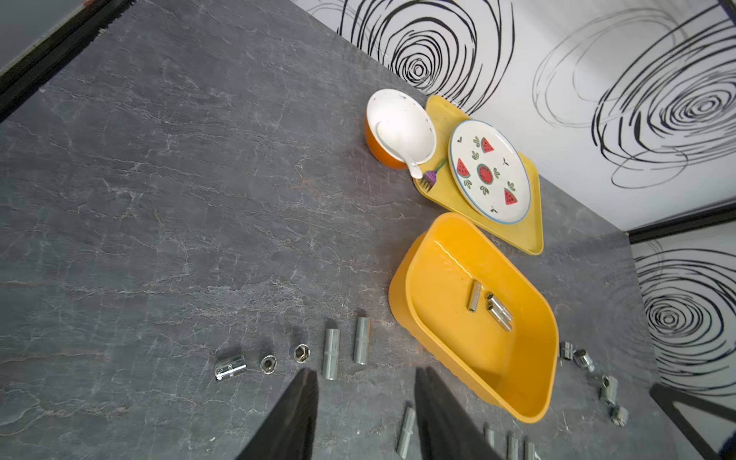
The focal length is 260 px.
You're trying to reach the spoon. Move left or right? Format: JSON
Answer:
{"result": "right"}
What left-right shift would put the TCP in line with the bowl at (392, 109) (millimetres)? Format: JSON Use signs: + is right.
Answer:
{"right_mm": 42}
Would a 150 millimetres advance of the TCP along its approach vector fall short of the spoon? Format: JSON
Answer:
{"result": true}
distance camera the bowl at (392, 109)
[millimetres] Format: JSON
Answer:
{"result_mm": 401}
